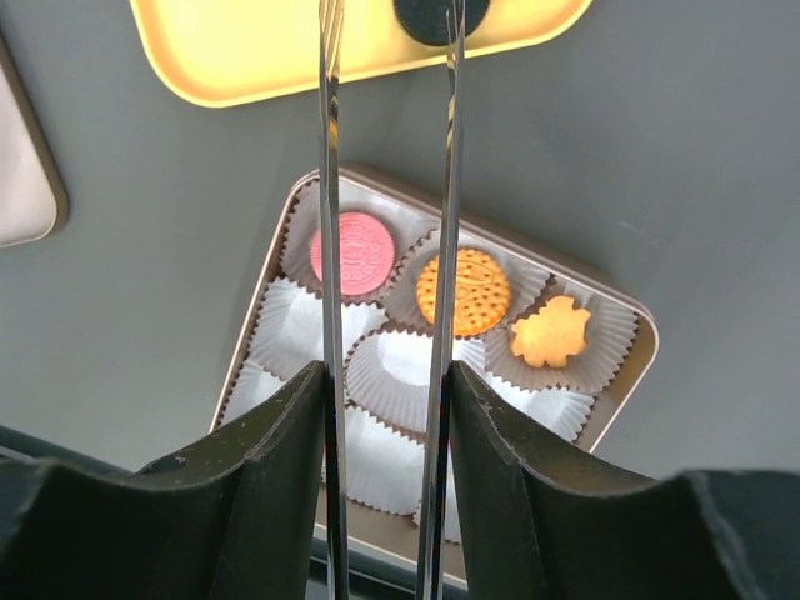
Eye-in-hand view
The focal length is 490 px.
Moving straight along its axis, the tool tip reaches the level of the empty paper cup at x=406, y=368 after 6.7 centimeters.
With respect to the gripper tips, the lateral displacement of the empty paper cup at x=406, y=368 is 0.8 centimeters to the right.
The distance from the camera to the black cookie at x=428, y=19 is 22.6 centimeters.
